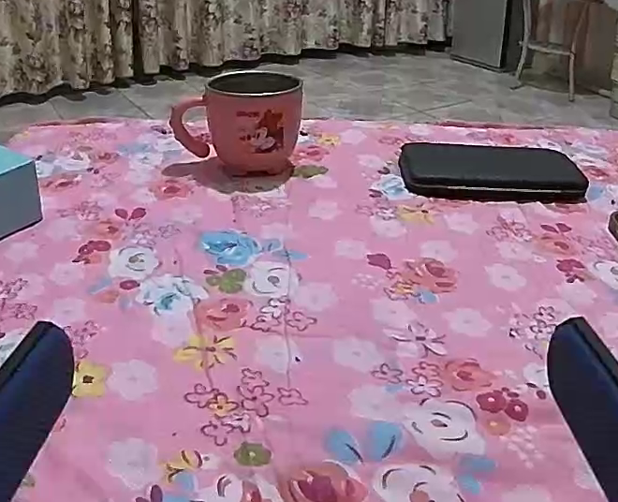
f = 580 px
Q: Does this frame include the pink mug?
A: Yes.
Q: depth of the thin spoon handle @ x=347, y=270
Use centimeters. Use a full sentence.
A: I can't see the thin spoon handle here.
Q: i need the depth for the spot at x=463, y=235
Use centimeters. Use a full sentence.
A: From where the picture was taken, the spot at x=463, y=235 is about 38.3 cm away.
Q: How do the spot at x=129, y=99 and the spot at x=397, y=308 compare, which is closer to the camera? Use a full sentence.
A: Out of the spot at x=129, y=99 and the spot at x=397, y=308, closest to the camera is the spot at x=397, y=308.
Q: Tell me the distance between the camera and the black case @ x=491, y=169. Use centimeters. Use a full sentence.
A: The estimated depth of the black case @ x=491, y=169 from the camera is 44.9 cm.
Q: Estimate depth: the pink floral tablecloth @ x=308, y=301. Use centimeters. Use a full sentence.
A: The pink floral tablecloth @ x=308, y=301 is at a depth of 32.0 cm.
